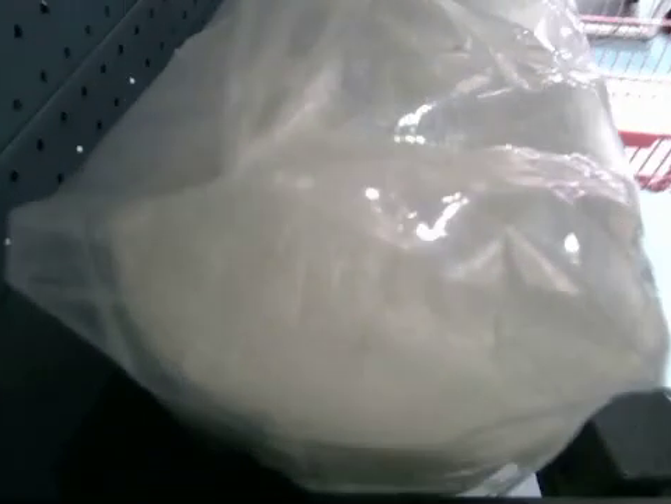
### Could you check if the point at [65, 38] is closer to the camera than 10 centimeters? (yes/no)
no

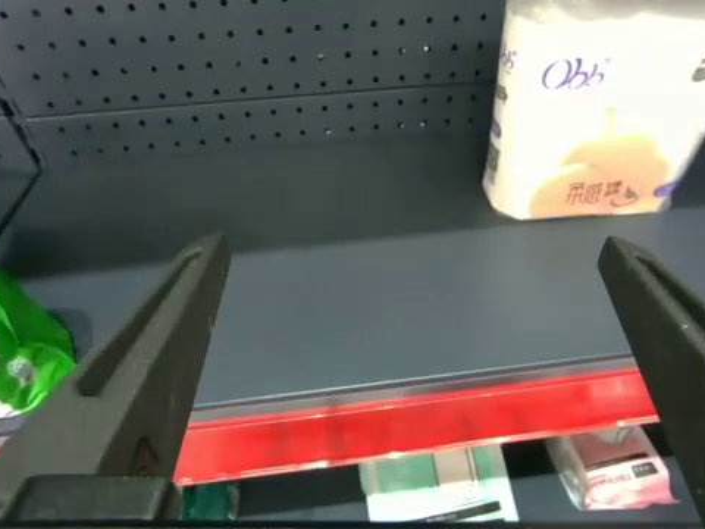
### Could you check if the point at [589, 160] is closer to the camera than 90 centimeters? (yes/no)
yes

